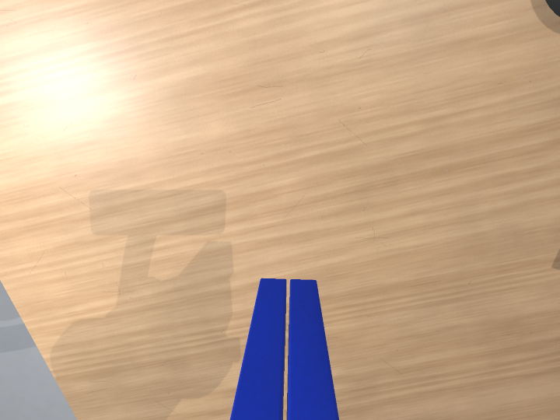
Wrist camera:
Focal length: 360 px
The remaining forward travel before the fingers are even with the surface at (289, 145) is five inches.
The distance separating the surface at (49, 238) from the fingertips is eight inches.
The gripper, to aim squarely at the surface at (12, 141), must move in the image up.
